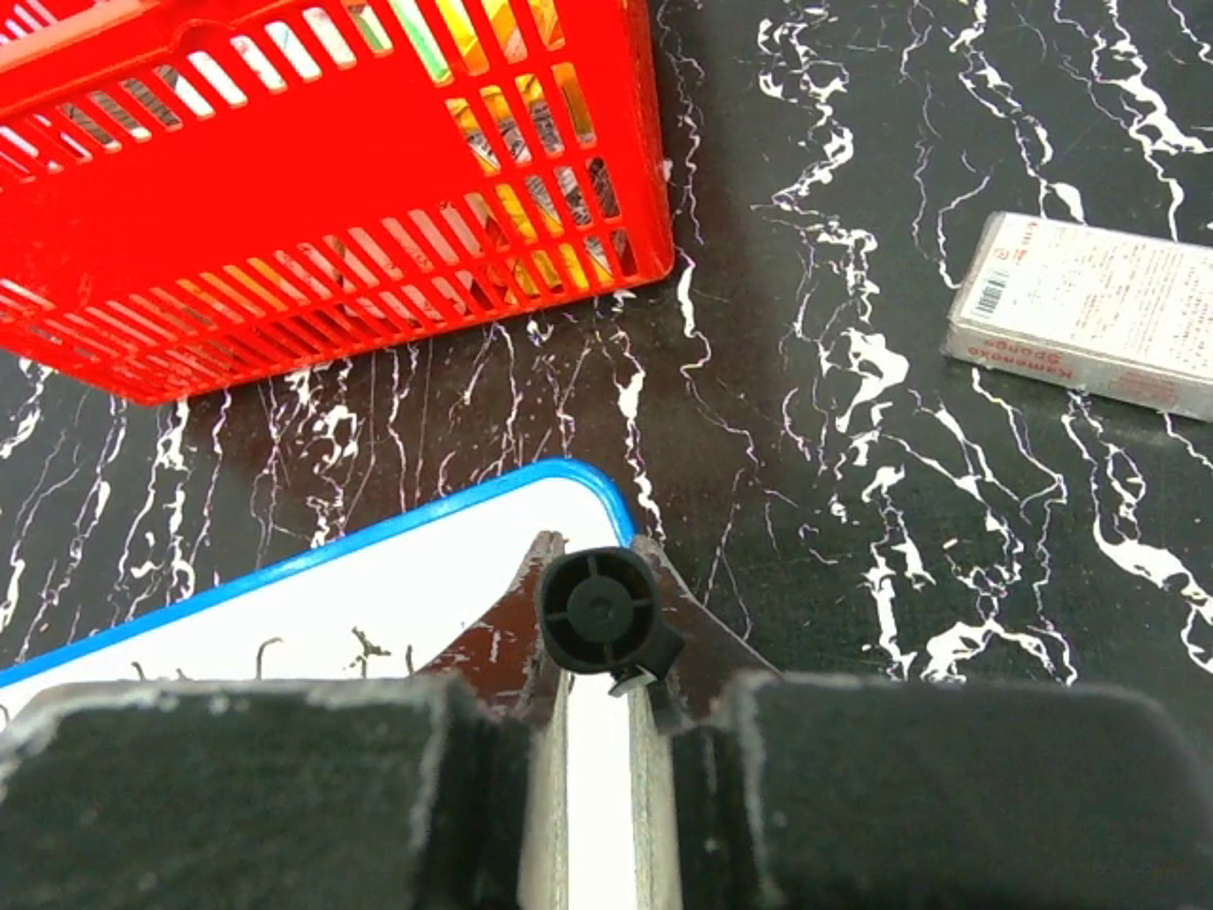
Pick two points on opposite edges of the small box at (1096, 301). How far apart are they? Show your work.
Actual span ≈ 7.1 cm
Opposite edges: (1076, 387), (1113, 232)
Apparent span = √((1113 - 1076)² + (387 - 232)²) = 159 px
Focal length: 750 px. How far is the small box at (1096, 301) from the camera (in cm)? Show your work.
Distance from the camera = focal length × actual span / apparent span = 750 × 7.1 / 159 = 33.5 cm
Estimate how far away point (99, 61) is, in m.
0.257
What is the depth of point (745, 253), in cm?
41.7
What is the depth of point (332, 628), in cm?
23.8
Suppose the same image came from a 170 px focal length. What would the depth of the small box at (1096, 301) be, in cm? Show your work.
Distance from the camera = focal length × actual span / apparent span = 170 × 7.1 / 159 = 7.6 cm
